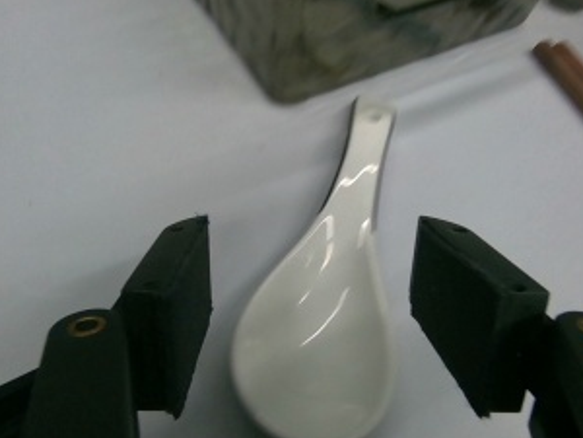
Seen from the camera, the glossy white ceramic spoon near 321,318 lies at a depth of 12.1 cm.
Pixel 519,199 lies at roughly 16.4 cm from the camera.
The depth of pixel 572,14 is 23.0 cm.
